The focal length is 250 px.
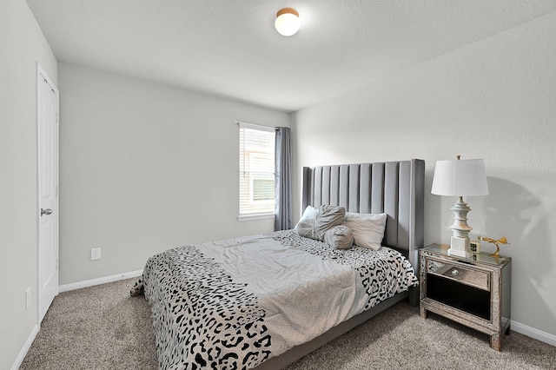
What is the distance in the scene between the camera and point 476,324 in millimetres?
1951

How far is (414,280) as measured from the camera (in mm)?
2395

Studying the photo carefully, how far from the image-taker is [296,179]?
14.6 feet

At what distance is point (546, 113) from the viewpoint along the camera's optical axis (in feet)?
6.45

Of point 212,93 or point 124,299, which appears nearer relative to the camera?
point 124,299

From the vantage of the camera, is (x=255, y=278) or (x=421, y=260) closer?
(x=255, y=278)

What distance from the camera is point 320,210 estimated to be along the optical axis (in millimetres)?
3074

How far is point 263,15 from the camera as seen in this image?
6.43 ft

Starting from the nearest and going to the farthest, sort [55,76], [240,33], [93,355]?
1. [93,355]
2. [240,33]
3. [55,76]

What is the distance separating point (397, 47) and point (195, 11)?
1.86 meters

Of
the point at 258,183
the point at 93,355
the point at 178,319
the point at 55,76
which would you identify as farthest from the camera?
the point at 258,183

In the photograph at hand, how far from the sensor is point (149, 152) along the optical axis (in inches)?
128

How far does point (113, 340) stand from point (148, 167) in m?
2.01

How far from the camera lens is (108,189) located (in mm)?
3006

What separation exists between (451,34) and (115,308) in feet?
13.2

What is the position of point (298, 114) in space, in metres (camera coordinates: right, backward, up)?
(0.36, -4.40, 1.26)

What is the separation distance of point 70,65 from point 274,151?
2.90m

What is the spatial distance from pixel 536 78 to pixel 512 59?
0.26 metres

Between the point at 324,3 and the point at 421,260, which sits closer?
the point at 324,3

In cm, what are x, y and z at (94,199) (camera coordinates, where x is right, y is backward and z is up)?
(-218, -293, -17)

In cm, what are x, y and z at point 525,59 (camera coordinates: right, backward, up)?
(206, -206, 105)

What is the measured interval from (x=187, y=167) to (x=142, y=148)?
0.61 metres

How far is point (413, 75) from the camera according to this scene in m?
2.79
